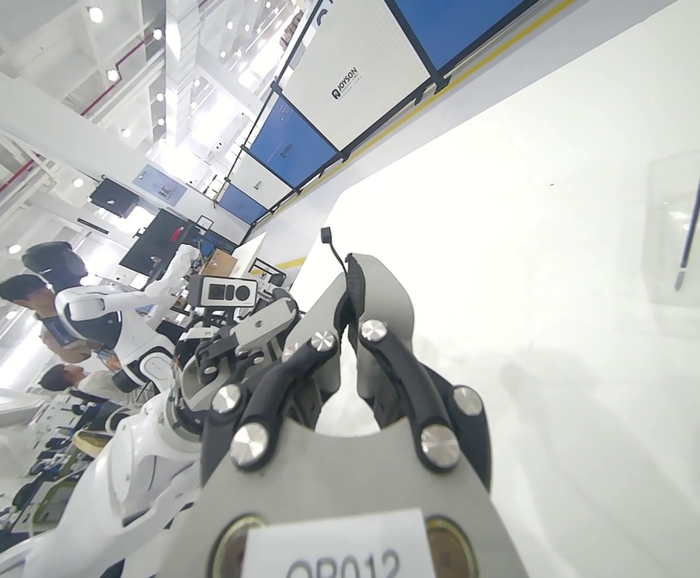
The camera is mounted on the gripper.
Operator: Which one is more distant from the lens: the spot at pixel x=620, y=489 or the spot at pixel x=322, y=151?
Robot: the spot at pixel x=322, y=151
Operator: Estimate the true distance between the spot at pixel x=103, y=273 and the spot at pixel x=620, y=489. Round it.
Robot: 5.4 metres
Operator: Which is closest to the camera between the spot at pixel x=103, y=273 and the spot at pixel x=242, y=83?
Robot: the spot at pixel x=103, y=273
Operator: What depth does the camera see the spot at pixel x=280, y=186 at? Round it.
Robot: 3.7 metres
